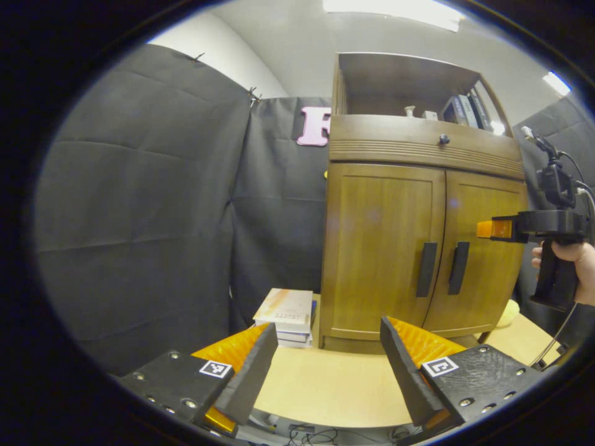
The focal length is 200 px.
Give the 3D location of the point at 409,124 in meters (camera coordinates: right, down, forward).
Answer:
(0.300, -0.320, 0.423)

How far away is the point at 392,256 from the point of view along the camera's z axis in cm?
45.4

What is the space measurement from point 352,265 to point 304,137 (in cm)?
100.8

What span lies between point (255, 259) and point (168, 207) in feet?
1.956

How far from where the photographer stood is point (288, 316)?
588 millimetres

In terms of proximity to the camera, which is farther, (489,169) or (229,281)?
(229,281)

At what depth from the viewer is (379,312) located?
0.474m

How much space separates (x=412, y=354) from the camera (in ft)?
0.264

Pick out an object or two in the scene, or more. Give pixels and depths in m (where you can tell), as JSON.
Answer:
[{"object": "dark vertical bar handle", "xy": [427, 269], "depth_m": 0.391}, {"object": "table", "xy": [327, 387]}, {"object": "shoe cabinet", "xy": [420, 205], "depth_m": 0.425}]

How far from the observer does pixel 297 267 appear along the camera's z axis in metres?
1.104

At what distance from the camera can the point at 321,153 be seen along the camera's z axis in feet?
3.681

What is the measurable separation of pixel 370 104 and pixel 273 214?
89.6cm

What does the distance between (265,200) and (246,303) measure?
72.9 cm

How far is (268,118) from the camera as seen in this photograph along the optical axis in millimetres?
1191

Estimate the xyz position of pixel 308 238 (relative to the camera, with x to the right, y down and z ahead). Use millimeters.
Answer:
(63, 96, 1096)

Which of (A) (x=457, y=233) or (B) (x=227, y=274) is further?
(B) (x=227, y=274)

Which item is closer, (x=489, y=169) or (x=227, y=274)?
(x=489, y=169)

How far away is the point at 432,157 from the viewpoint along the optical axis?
40.4 cm
